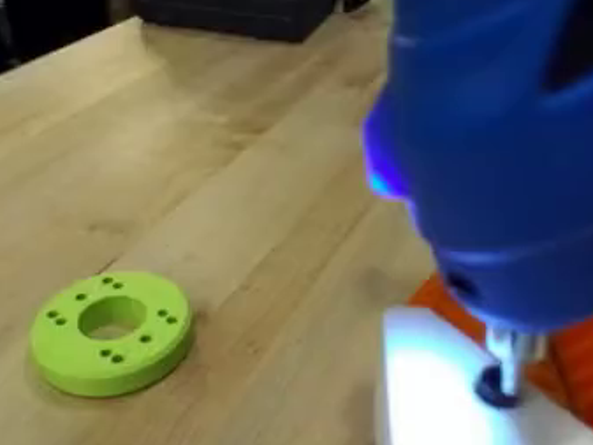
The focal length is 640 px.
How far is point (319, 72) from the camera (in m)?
0.728
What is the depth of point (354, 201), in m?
0.517
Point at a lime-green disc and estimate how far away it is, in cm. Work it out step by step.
Location: (109, 329)
Edges: (32, 335), (189, 335)
Span in pixels = 189 − 32 = 157 px
Real span ≈ 8.6 cm
Distance = focal length × real span / span in pixels = 640 × 8.6 / 157 = 35.1 cm
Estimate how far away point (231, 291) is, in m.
0.424
